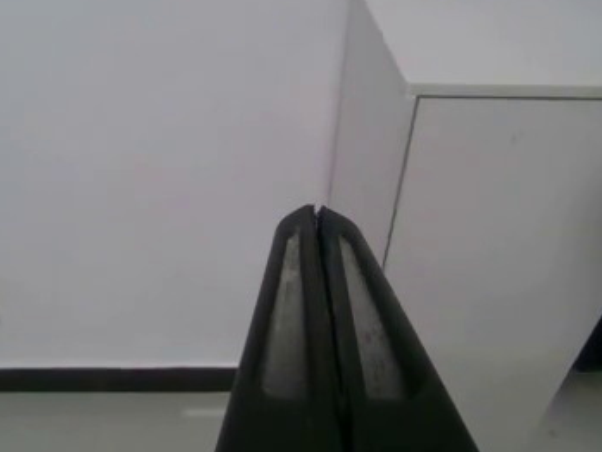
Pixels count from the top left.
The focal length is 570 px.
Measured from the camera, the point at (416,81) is 16.8 inches away.
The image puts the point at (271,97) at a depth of 29.5 inches.
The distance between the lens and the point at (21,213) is 33.1 inches.
